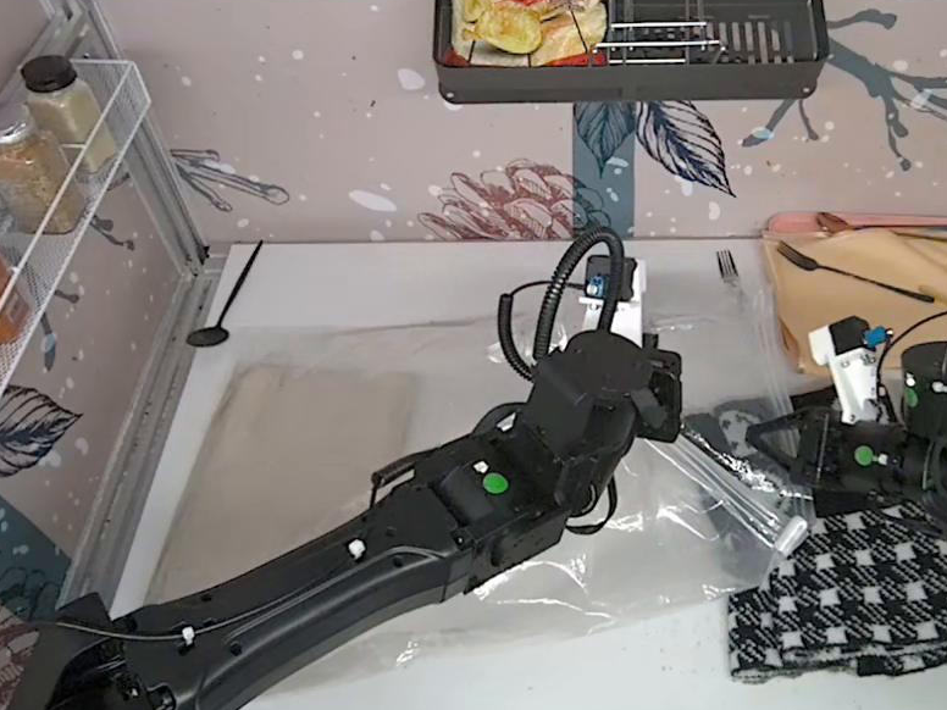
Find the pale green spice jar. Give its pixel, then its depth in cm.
(65, 106), 82.0 cm
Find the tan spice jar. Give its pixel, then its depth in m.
(31, 171), 0.763 m
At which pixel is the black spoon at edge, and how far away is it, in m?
(215, 337), 1.141 m
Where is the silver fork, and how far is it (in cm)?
(729, 268), 121.2 cm
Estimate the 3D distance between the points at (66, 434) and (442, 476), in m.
0.66
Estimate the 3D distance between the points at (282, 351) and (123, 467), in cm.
23.2
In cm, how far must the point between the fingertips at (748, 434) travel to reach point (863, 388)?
11.7
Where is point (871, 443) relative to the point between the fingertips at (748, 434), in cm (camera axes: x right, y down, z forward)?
7.9, -0.7, -10.3
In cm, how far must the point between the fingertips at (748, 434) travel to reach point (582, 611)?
22.1
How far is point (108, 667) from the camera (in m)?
0.47
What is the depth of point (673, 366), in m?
0.65
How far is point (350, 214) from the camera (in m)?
1.25
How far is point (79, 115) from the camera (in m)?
0.84
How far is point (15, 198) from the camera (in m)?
0.78
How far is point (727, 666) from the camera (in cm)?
86.1
